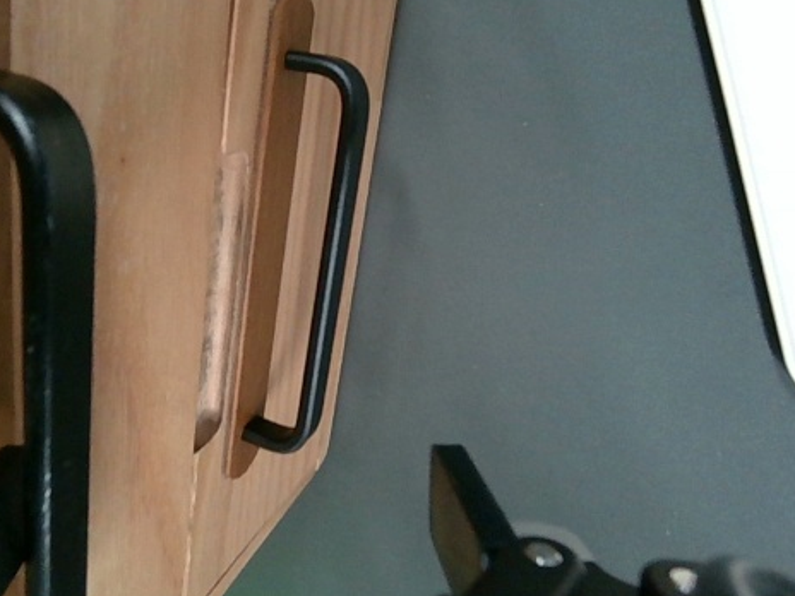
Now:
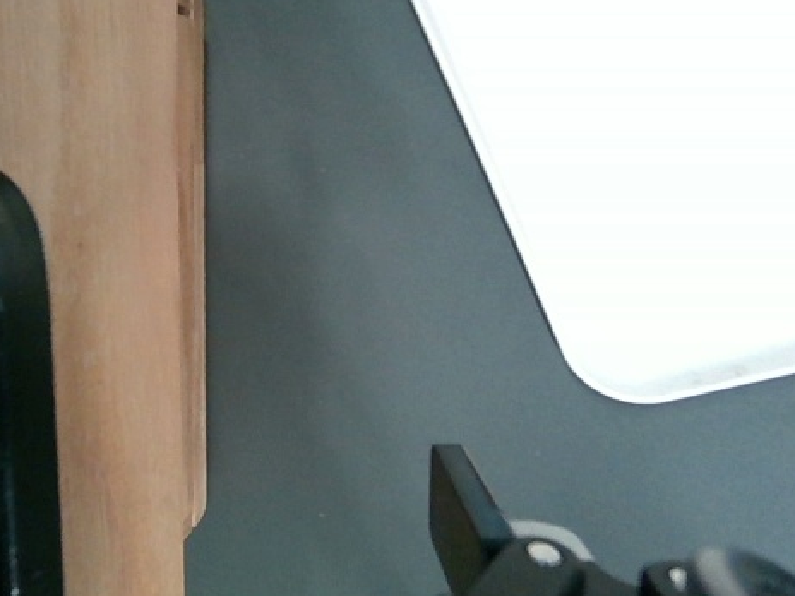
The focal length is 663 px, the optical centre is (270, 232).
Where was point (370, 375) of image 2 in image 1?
[537, 348]
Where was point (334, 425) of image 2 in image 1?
[485, 392]
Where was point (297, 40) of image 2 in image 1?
out of view
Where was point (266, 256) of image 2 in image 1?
[438, 208]
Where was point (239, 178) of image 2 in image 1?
[420, 121]
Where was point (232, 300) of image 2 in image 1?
[389, 250]
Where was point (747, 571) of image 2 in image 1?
on the gripper
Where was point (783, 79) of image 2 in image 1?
out of view
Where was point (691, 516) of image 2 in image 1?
out of view
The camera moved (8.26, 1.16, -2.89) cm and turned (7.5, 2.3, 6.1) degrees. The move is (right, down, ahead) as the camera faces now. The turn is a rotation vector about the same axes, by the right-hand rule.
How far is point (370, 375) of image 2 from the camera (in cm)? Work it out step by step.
Match in image 1: (537, 348)
Lens distortion: small
Without the rotation = (537, 348) rotated by (-7.5, -2.3, -6.1) degrees = (529, 409)
Disparity in x = 529 - 370 = 159 px
Pixels from centre = 529 - 270 = 259 px
Depth = (focal length * move right - pixels from centre * move ahead) / disparity = (663 * 8.26 - 259 * (-2.89)) / 159 = (5476.38 - (-748.51)) / 159 = 6224.89 / 159 = 39.2 cm
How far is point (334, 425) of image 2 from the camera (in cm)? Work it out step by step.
Match in image 1: (485, 392)
Lens distortion: small
Without the rotation = (485, 392) rotated by (-7.5, -2.3, -6.1) degrees = (484, 461)
Disparity in x = 484 - 334 = 150 px
Pixels from centre = 484 - 270 = 214 px
Depth = (focal length * move right - pixels from centre * move ahead) / disparity = (663 * 8.26 - 214 * (-2.89)) / 150 = (5476.38 - (-618.46)) / 150 = 6094.84 / 150 = 40.6 cm
